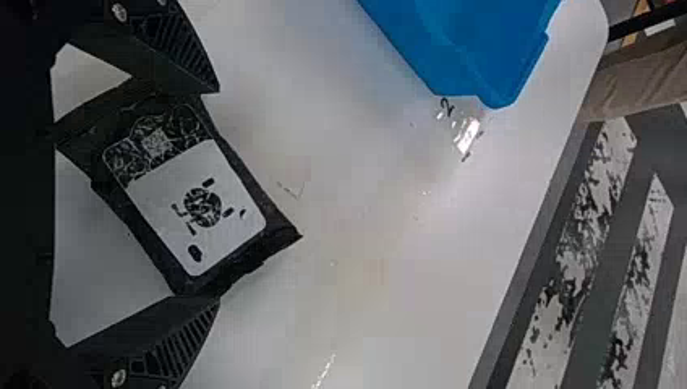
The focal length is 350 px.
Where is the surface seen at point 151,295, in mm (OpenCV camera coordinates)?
(-122, 64, 215)

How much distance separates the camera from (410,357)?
1.048 feet

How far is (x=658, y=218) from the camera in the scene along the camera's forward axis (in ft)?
8.066

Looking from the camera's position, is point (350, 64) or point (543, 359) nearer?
point (350, 64)

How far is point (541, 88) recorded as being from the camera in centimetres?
46.4

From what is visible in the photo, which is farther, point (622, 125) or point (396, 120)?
point (622, 125)

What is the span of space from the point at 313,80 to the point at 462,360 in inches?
12.07

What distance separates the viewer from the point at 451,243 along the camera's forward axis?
1.167 ft

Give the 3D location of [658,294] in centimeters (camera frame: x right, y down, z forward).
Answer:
(210.9, 69.1, 237.9)

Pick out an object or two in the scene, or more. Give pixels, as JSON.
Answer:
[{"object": "black packet", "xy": [195, 201]}]

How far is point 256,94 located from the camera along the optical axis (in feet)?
0.866

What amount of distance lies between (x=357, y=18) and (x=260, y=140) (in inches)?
5.93

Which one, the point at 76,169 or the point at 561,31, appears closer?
the point at 76,169

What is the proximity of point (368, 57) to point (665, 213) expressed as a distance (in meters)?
3.169

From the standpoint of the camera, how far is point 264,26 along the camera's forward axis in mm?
271

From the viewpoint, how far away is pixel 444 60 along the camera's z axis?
0.965ft

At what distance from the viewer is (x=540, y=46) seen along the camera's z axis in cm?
33.0

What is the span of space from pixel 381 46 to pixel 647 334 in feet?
9.502
